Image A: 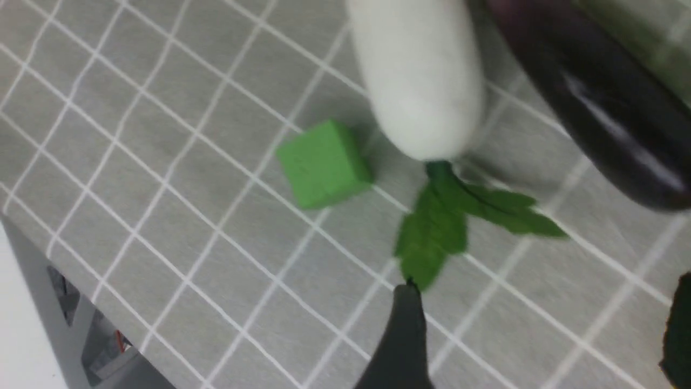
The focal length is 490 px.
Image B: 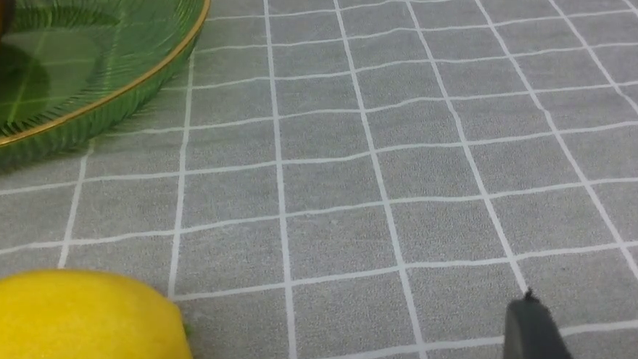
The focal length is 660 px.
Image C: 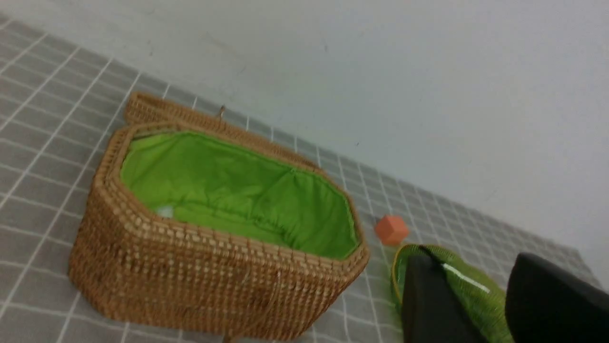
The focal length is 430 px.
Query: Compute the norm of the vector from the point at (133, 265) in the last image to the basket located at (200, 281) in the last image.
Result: About 0.055 meters.
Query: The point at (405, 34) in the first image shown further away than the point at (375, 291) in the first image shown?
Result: No.
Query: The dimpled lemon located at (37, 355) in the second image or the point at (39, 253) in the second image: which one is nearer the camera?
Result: The dimpled lemon located at (37, 355) in the second image.
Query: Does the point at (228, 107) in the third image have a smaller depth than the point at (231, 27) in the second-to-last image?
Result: No.
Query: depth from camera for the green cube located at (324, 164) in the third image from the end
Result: About 0.247 meters.
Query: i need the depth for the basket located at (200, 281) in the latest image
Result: About 0.367 meters.
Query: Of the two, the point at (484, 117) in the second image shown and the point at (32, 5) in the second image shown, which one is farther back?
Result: The point at (32, 5) in the second image shown.
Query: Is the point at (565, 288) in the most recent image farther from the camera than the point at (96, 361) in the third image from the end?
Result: No.
